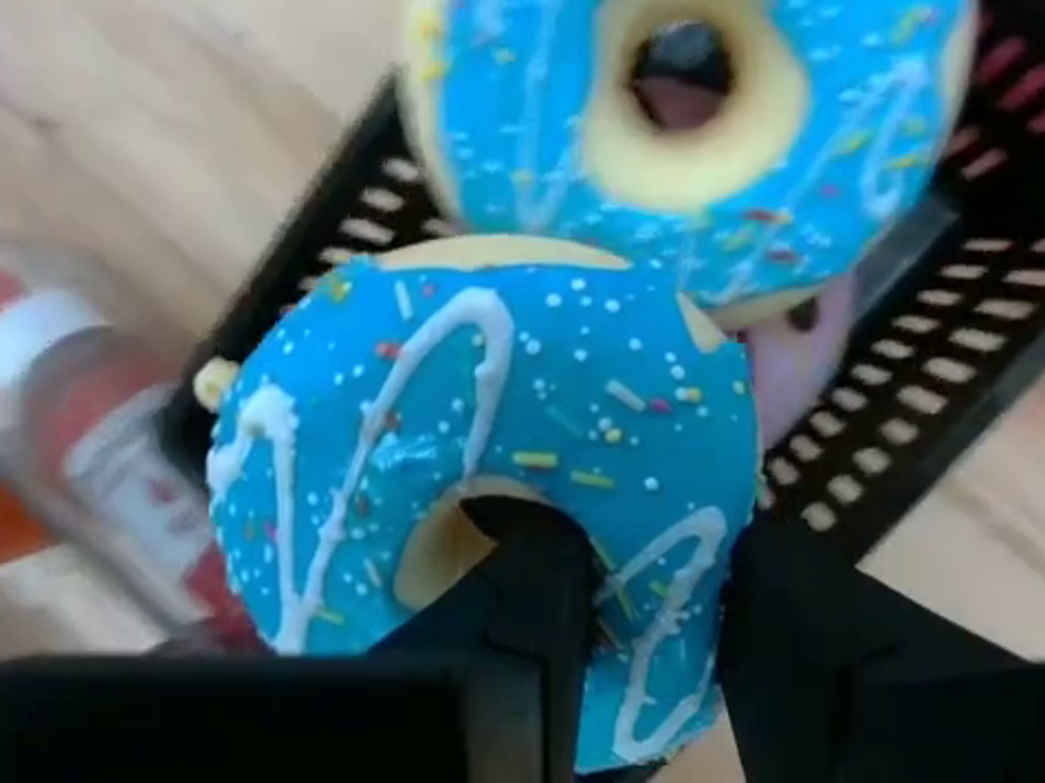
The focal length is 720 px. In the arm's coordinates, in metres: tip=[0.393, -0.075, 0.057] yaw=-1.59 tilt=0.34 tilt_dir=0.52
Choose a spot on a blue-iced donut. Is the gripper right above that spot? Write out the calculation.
Blue-iced donut: pixel (480, 467)
Going straight down, the gripper lands at: (647, 511)
Error right in the picture ≈ -0.017 m
Error up in the picture ≈ 0.011 m
Picture right, in the arm's axes = (cos(yaw), sin(yaw)) = (cos(-1.59), sin(-1.59)) = (-0.019, -1.000)
Picture up, in the arm's axes = (-sin(yaw), cos(yaw)) = (1.000, -0.019)
Move = error right · picture right + error up · picture up = -0.017 · (-0.019, -1.000) + 0.011 · (1.000, -0.019) = (0.011, 0.017) m
Goal = tip + move = (0.393, -0.075) + (0.011, 0.017) = (0.404, -0.058) m
Length of the move = √(0.011² + 0.017²) = 0.02025 m
Lined up (within 0.02 m)? 0.02025 ≥ 0.02, so no
